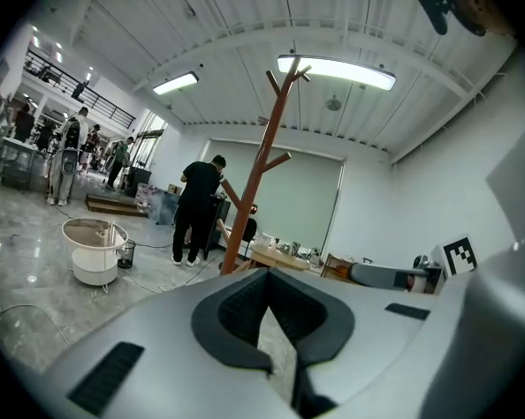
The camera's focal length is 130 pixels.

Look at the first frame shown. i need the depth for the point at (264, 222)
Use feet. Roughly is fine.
Roughly 9 ft.
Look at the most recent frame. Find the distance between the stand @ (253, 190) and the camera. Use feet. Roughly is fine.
Roughly 1 ft.
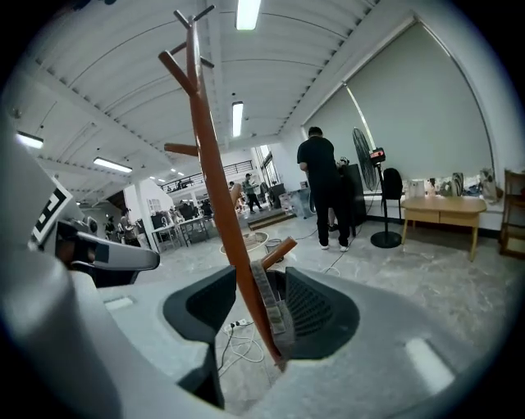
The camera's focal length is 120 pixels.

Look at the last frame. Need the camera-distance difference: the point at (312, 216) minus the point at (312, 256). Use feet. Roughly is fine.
Roughly 5 ft.
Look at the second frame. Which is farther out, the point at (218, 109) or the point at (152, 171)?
The point at (152, 171).
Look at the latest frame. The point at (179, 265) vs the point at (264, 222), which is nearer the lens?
The point at (179, 265).
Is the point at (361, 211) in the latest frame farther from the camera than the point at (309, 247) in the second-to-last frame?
No.
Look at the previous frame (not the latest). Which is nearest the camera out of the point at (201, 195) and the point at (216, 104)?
The point at (201, 195).
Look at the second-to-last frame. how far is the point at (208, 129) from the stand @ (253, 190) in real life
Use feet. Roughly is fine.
Roughly 12 ft.
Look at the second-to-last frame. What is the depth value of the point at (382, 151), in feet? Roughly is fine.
Roughly 7 ft.
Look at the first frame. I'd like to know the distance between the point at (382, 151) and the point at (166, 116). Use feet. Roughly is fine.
Roughly 17 ft.
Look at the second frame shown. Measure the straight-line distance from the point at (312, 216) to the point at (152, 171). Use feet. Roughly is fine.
Roughly 17 ft.
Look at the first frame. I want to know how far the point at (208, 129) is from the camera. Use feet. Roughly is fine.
Roughly 10 ft.
